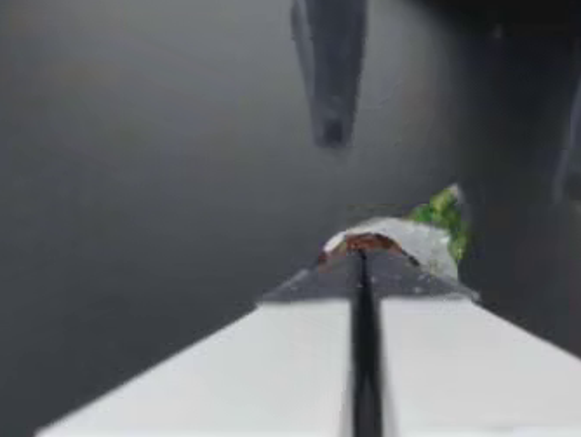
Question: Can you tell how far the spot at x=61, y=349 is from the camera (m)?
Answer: The spot at x=61, y=349 sits about 0.408 m away.

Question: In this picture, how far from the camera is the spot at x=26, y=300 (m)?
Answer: It's about 0.425 m away.

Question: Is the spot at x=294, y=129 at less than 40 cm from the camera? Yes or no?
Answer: no

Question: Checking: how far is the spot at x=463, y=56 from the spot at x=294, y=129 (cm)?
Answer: They're about 9.8 cm apart.

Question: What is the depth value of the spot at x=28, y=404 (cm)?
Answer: It's 39.0 cm away.

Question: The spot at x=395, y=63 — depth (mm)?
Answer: I'd estimate 531 mm.

